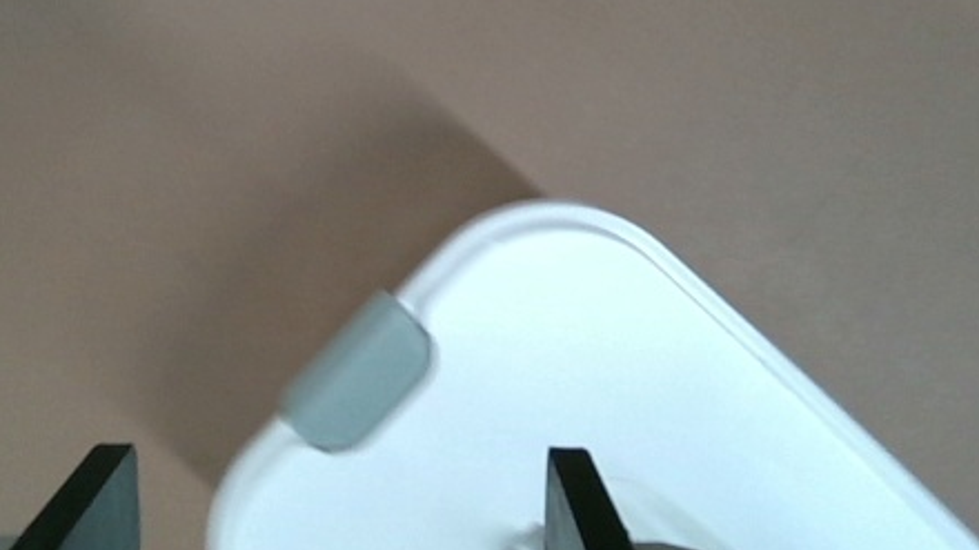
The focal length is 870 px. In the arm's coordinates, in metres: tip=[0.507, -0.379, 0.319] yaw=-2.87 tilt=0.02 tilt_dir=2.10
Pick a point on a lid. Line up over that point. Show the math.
Lid: at (374, 539)
Spot straight below the gripper: (373, 229)
Error right in the picture ≈ 0.001 m
Error up in the picture ≈ -0.103 m
Picture right, in the arm's axes = (cos(yaw), sin(yaw)) = (cos(-2.87), sin(-2.87)) = (-0.963, -0.268)
Picture up, in the arm's axes = (-sin(yaw), cos(yaw)) = (0.268, -0.963)
Move = error right · picture right + error up · picture up = 0.001 · (-0.963, -0.268) + (-0.103) · (0.268, -0.963) = (-0.029, 0.099) m
New position = tip + move = (0.507, -0.379) + (-0.029, 0.099) = (0.478, -0.280) m
Distance to move = √((-0.029)² + 0.099²) = 0.103 m
Lined up to begin with (within 0.02 m)? 0.103 ≥ 0.02, so no
